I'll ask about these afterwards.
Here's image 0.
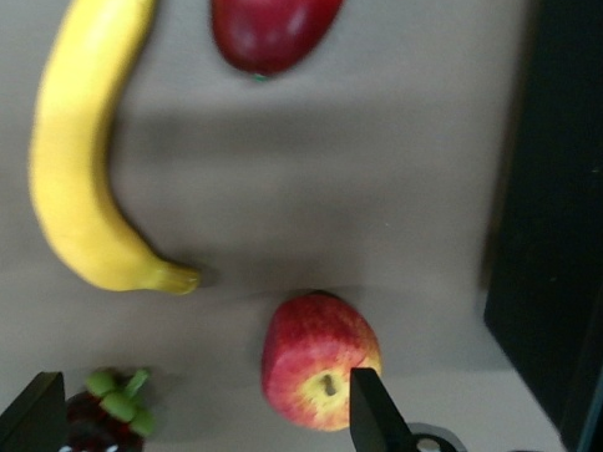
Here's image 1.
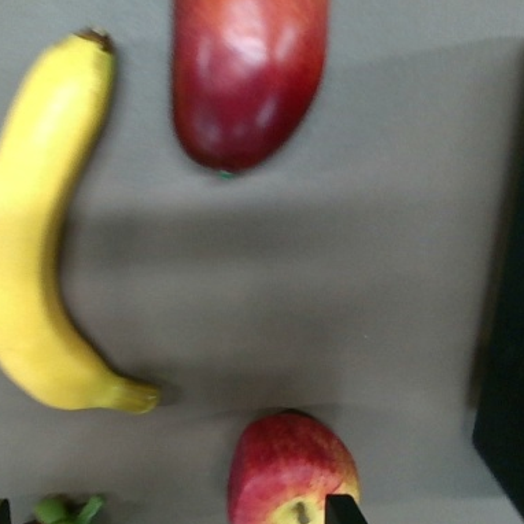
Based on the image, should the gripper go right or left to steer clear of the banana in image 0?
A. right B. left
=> A
